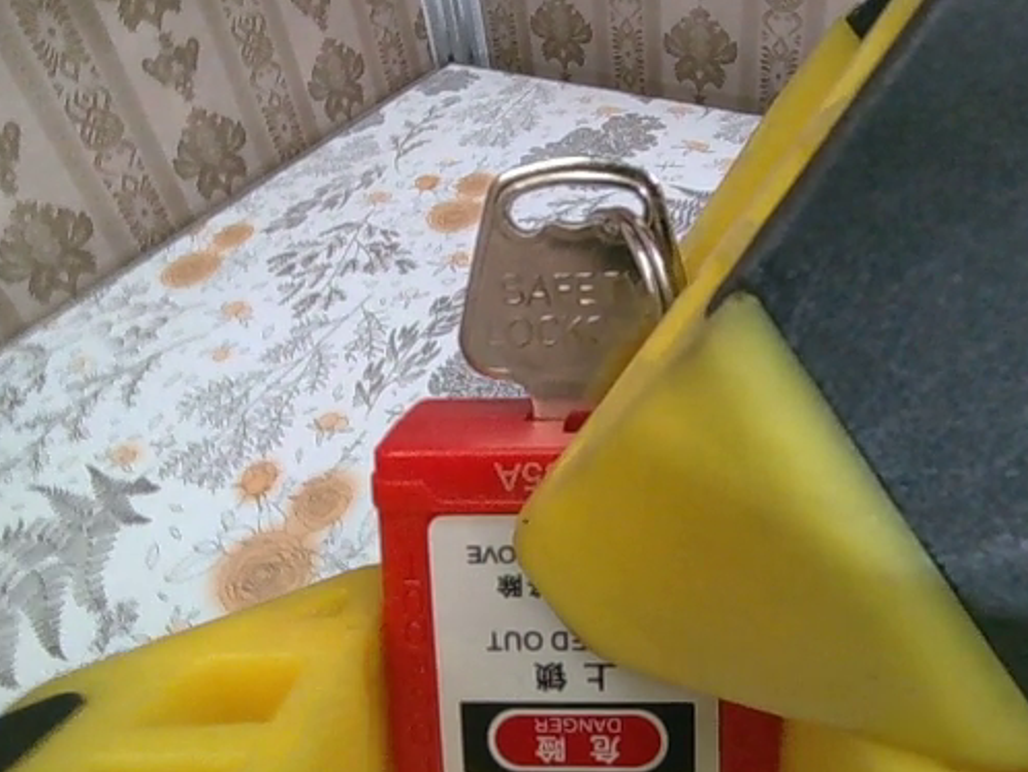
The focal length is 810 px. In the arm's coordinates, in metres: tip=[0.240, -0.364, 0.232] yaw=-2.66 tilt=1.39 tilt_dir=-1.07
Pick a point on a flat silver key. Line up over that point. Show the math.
Flat silver key: at (545, 296)
Spot straight below the gripper: (577, 601)
Error right in the image ≈ 0.000 m
Error up in the image ≈ 0.013 m
Image right, in the arm's axes = (cos(yaw), sin(yaw)) = (cos(-2.66), sin(-2.66)) = (-0.886, -0.463)
Image up, in the arm's axes = (-sin(yaw), cos(yaw)) = (0.463, -0.886)
Move = error right × image right + error up × image up = 0.000 × (-0.886, -0.463) + 0.013 × (0.463, -0.886) = (0.006, -0.012) m
Target = tip + move = (0.240, -0.364) + (0.006, -0.012) = (0.246, -0.376) m
Length of the move = √(0.006² + (-0.012)²) = 0.013 m
Lined up before the move (within 0.02 m)? 0.013 < 0.02, so yes
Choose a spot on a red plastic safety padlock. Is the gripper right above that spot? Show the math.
Red plastic safety padlock: at (436, 494)
Spot straight below the gripper: (577, 601)
Error right in the image ≈ -0.011 m
Error up in the image ≈ -0.006 m (measured parallel to the ground, though from here the point appears above the landing spot)
Image right, in the arm's axes = (cos(yaw), sin(yaw)) = (cos(-2.66), sin(-2.66)) = (-0.886, -0.463)
Image up, in the arm's axes = (-sin(yaw), cos(yaw)) = (0.463, -0.886)
Move = error right × image right + error up × image up = -0.011 × (-0.886, -0.463) + (-0.006) × (0.463, -0.886) = (0.007, 0.010) m
Target = tip + move = (0.240, -0.364) + (0.007, 0.010) = (0.247, -0.354) m
Length of the move = √(0.007² + 0.010²) = 0.012 m
Lined up (within 0.02 m)? 0.012 < 0.02, so yes
